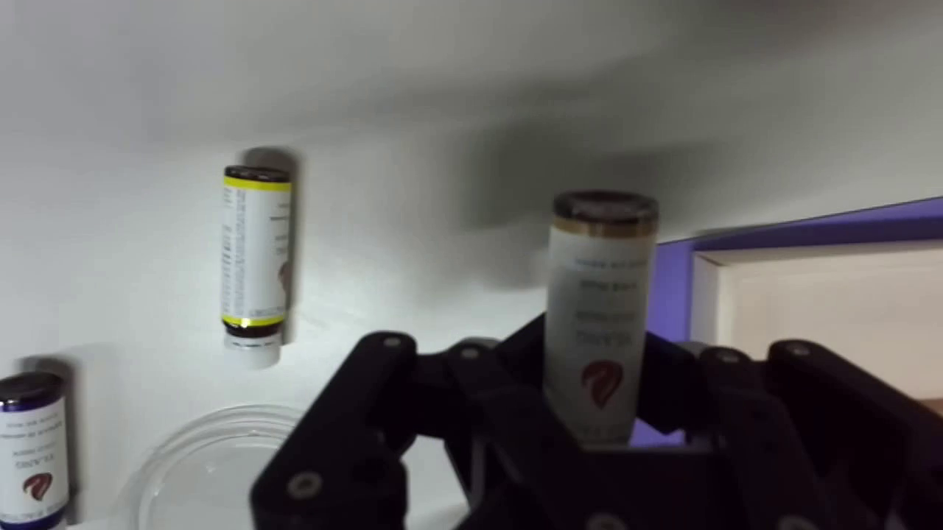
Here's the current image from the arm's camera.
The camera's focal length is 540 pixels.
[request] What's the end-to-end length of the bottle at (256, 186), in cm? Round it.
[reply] 8 cm.
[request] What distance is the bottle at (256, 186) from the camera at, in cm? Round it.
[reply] 20 cm.
